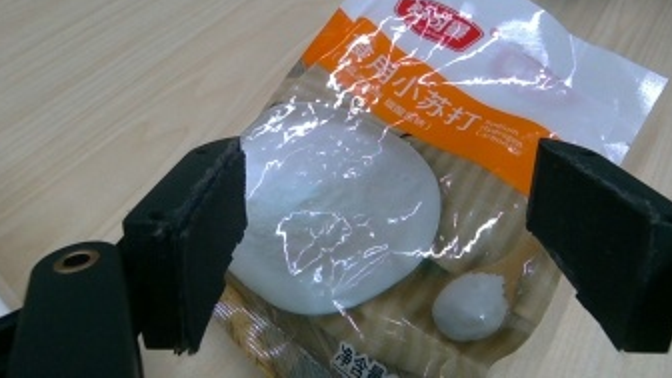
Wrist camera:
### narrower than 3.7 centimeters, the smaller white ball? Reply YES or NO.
YES

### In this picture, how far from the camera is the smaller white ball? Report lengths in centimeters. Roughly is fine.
14

